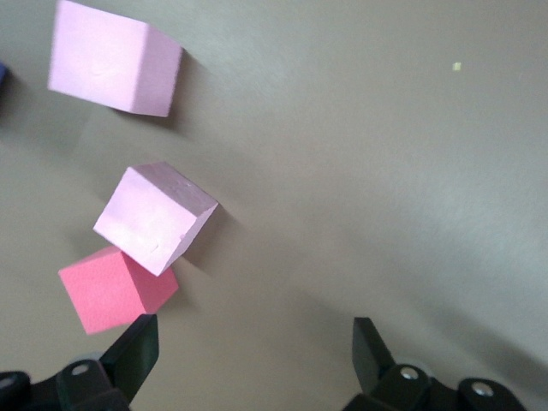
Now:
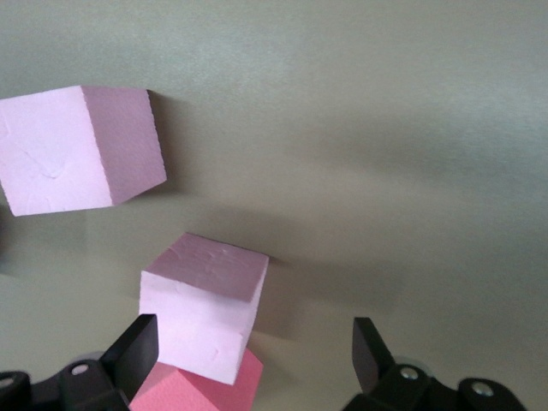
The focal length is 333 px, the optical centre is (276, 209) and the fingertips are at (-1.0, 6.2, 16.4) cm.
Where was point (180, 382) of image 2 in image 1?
[118, 261]
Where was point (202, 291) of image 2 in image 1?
[166, 197]
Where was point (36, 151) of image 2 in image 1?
[92, 51]
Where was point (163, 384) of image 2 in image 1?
[103, 260]
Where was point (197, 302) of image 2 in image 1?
[159, 204]
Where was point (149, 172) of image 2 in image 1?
[159, 104]
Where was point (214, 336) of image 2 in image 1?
[160, 234]
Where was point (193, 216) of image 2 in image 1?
[174, 152]
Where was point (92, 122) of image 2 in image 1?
[142, 50]
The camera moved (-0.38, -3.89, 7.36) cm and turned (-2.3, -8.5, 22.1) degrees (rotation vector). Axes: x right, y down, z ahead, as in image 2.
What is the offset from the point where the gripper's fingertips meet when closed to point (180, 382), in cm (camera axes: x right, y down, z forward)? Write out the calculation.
Match in image 1: (118, 261)
Lens distortion: small
Corrected for the turn = (118, 261) rotated by (2.3, 8.5, -22.1) degrees = (201, 289)
Shift in y = 289 − 382 = -93 px
Pixels from centre = 289 − 209 = 80 px
Depth = (focal length × move down − pixels from centre × move ahead) ÷ shift = (333 × (-3.89) − 80 × 7.36) ÷ (-93) = (-1295.37 − 588.8) ÷ (-93) = -1884.17 ÷ (-93) = 20.3 cm
Right of the camera ≈ -5.9 cm
Down from the camera ≈ 10.7 cm
Offset = (right, down, depth) − fingertips = (-5.9, 10.7, 20.3) − (-1.0, 6.2, 16.4) = (-4.9, 4.5, 3.9) cm
Between the fingers? no
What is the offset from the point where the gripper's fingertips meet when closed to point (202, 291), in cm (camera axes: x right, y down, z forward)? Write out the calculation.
Match in image 1: (166, 197)
Lens distortion: small
Corrected for the turn = (166, 197) rotated by (2.3, 8.5, -22.1) degrees = (218, 216)
Shift in y = 216 − 291 = -75 px
Pixels from centre = 216 − 209 = 7 px
Depth = (focal length × move down − pixels from centre × move ahead) ÷ shift = (333 × (-3.89) − 7 × 7.36) ÷ (-75) = (-1295.37 − 51.52) ÷ (-75) = -1346.89 ÷ (-75) = 18.0 cm
Right of the camera = (x − centre x) × depth ÷ focal length = (202 − 276) × 18.0 ÷ 333 = -4.0 cm
Down from the camera = (y − centre y) × depth ÷ focal length = (291 − 209) × 18.0 ÷ 333 = 4.4 cm
Offset = (right, down, depth) − fingertips = (-4.0, 4.4, 18.0) − (-1.0, 6.2, 16.4) = (-3.0, -1.8, 1.6) cm
Between the fingers? no
